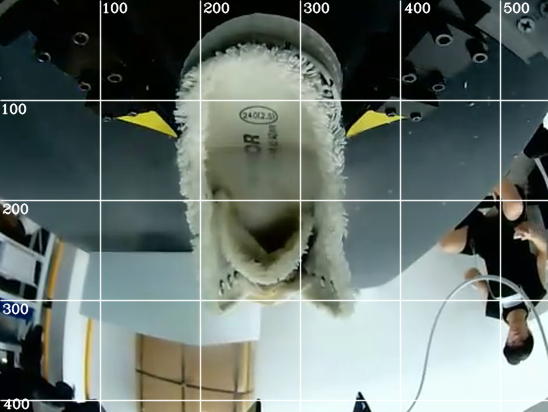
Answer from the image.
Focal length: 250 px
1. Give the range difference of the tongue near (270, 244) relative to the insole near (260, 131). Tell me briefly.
About 0.034 m further away.
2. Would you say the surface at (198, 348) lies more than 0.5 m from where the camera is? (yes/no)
yes
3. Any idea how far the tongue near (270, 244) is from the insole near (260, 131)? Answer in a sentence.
The distance is about 0.067 m.
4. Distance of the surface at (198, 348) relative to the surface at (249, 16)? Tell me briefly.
About 1.557 m apart.
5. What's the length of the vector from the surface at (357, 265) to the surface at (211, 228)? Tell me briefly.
Approximately 0.367 m.
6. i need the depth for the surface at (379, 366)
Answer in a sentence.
That's 1.165 m.
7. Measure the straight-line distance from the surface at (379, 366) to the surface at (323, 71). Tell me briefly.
1.620 m or so.
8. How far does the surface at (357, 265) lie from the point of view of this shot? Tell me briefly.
About 0.418 m.
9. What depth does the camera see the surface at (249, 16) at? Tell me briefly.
Somewhere near 0.073 m.
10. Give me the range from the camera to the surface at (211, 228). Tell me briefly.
0.114 m or so.
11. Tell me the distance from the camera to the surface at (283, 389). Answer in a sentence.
I'd estimate 1.173 m.
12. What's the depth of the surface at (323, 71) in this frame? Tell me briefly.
Maybe 0.073 m.
